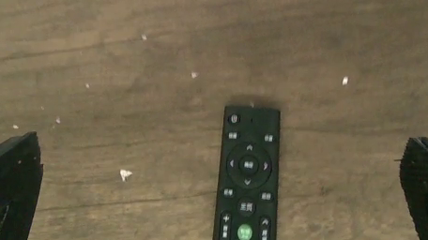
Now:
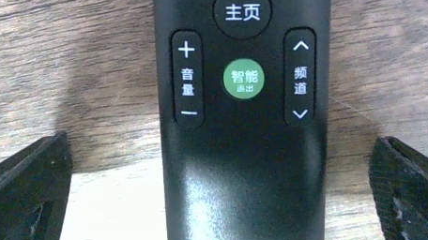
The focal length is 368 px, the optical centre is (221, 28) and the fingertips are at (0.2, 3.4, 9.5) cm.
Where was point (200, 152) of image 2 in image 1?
out of view
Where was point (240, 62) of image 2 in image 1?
[244, 225]
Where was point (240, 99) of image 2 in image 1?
out of view
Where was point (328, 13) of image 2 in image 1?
[276, 212]
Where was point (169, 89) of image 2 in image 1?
[218, 234]
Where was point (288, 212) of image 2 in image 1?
out of view
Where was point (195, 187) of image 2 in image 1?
out of view
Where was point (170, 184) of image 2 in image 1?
out of view
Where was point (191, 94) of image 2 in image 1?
[225, 236]
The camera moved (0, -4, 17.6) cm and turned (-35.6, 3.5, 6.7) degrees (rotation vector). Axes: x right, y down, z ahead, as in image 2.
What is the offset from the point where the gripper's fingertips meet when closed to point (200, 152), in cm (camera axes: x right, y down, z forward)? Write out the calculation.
Same point in image 1: out of view, so can't triangulate
Depth by eye ≈ 8.1 cm
Right of the camera = (x − centre x) × depth ÷ focal length = (200 − 221) × 8.1 ÷ 368 = -0.5 cm
Down from the camera = (y − centre y) × depth ÷ focal length = (152 − 28) × 8.1 ÷ 368 = 2.7 cm
Offset = (right, down, depth) − fingertips = (-0.5, 2.7, 8.1) − (0.2, 3.4, 9.5) = (-0.7, -0.7, -1.4) cm
If I closed now, would that point be between the fingertips? maybe
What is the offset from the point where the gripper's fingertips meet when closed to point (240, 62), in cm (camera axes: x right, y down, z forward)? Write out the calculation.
Same point in image 1: (244, 225)
Lens distortion: small
With the camera's turn undone = (244, 225) rotated by (35.6, -3.5, -6.7) degrees = (227, -22)
Disparity in y = -22 − 62 = -84 px
Pixels from centre = -22 − 28 = -50 px
Depth = (focal length × move down − pixels from centre × move ahead) ÷ disparity = (368 × (-4) − (-50) × 17.6) ÷ (-84) = (-1472 − (-880)) ÷ (-84) = -592 ÷ (-84) = 7.0 cm
Right of the camera = (x − centre x) × depth ÷ focal length = (240 − 221) × 7.0 ÷ 368 = 0.4 cm
Down from the camera = (y − centre y) × depth ÷ focal length = (62 − 28) × 7.0 ÷ 368 = 0.6 cm
Offset = (right, down, depth) − fingertips = (0.4, 0.6, 7.0) − (0.2, 3.4, 9.5) = (0.2, -2.8, -2.5) cm
If I closed now, would that point be between the fingertips? no
